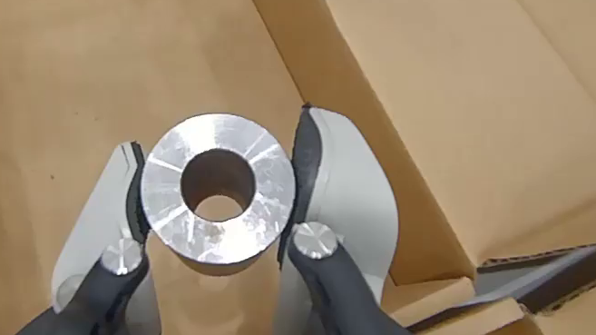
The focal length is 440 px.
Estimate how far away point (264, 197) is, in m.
0.11
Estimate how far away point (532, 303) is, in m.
0.15
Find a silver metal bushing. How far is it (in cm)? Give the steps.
Position in the image: (214, 153)
Opposite edges: (164, 135), (271, 243)
Apparent size = √((271 - 164)² + (243 - 135)²) = 152 px
True size ≈ 3.8 cm
Distance = focal length × true size / apparent size = 440 × 3.8 / 152 = 11.0 cm
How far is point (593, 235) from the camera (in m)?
0.15
